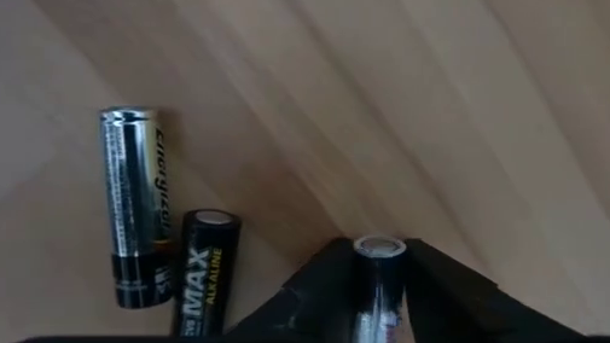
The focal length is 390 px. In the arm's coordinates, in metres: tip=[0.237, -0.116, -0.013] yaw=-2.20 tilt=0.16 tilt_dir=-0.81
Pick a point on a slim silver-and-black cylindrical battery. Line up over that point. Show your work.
Slim silver-and-black cylindrical battery: pixel (377, 320)
Where the gripper would land: (376, 255)
Error right in the image ≈ -0.001 m
Error up in the image ≈ -0.012 m
Image right, in the arm's axes = (cos(yaw), sin(yaw)) = (cos(-2.20), sin(-2.20)) = (-0.589, -0.808)
Image up, in the arm's axes = (-sin(yaw), cos(yaw)) = (0.808, -0.589)
Move = error right × image right + error up × image up = -0.001 × (-0.589, -0.808) + (-0.012) × (0.808, -0.589) = (-0.009, 0.008) m
Goal = tip + move = (0.237, -0.116) + (-0.009, 0.008) = (0.228, -0.108) m
Length of the move = √((-0.009)² + 0.008²) = 0.012 m
Lined up to begin with (within 0.02 m)? 0.012 < 0.02, so yes
